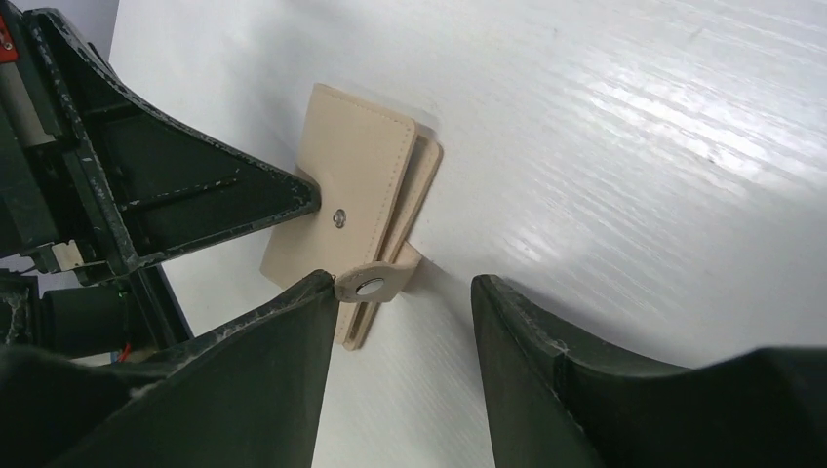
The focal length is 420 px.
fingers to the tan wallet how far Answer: 2.4 inches
